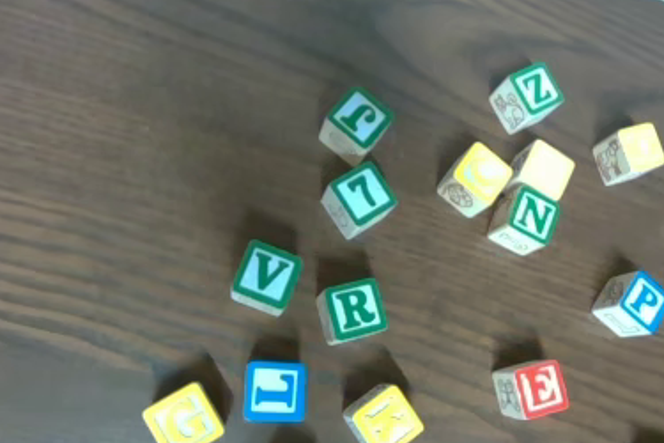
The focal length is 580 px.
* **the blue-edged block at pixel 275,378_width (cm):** 3.1
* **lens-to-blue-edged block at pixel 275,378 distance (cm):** 29.8
